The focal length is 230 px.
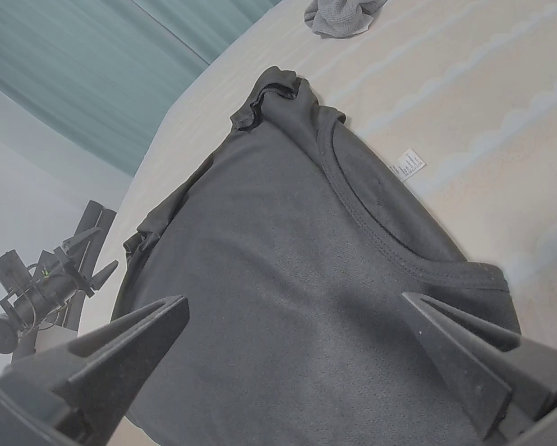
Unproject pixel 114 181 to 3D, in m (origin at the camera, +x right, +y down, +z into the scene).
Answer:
(-1.765, -0.389, 2.185)

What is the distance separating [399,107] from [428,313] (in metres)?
0.171

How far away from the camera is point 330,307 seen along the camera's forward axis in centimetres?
15.1

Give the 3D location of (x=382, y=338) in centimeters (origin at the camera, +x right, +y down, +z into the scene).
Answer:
(5.7, 6.7, 12.1)

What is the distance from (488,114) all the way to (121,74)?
2106 mm

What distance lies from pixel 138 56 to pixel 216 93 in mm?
1307

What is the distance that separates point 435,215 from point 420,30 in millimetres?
223

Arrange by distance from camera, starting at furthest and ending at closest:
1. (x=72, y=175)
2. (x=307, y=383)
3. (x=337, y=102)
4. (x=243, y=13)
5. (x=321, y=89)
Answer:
1. (x=72, y=175)
2. (x=243, y=13)
3. (x=321, y=89)
4. (x=337, y=102)
5. (x=307, y=383)

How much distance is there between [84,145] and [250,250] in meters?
2.718

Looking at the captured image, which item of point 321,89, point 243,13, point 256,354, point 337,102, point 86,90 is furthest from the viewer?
point 86,90

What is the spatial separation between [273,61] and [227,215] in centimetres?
35.4

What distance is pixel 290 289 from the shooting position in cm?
17.8

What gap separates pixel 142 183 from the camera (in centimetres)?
76.3

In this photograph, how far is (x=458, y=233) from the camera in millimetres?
114

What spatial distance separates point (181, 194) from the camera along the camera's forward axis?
1.253ft

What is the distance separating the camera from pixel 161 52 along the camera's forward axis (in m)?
1.251

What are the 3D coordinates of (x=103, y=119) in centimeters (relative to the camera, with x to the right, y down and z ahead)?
(-160.7, -87.0, 168.4)

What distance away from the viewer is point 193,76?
143.4 centimetres

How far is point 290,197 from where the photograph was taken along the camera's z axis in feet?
0.713

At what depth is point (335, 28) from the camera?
258 millimetres

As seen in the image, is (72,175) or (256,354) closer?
(256,354)

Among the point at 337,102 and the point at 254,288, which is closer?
the point at 254,288

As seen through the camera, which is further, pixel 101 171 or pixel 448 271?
pixel 101 171
